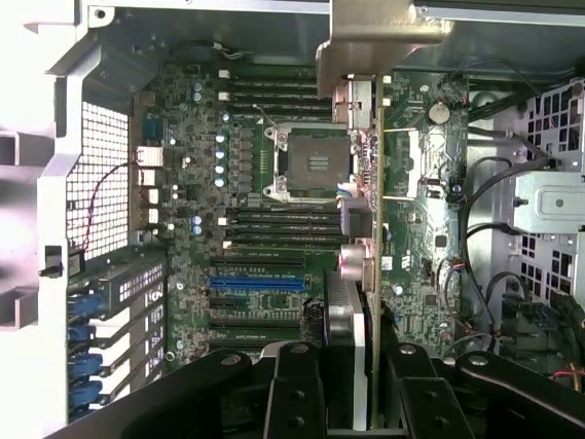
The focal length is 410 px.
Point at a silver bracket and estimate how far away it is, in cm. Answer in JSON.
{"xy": [553, 202], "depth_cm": 31.2}
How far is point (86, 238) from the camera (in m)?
0.270
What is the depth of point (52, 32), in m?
0.232
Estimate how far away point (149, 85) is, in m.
0.359
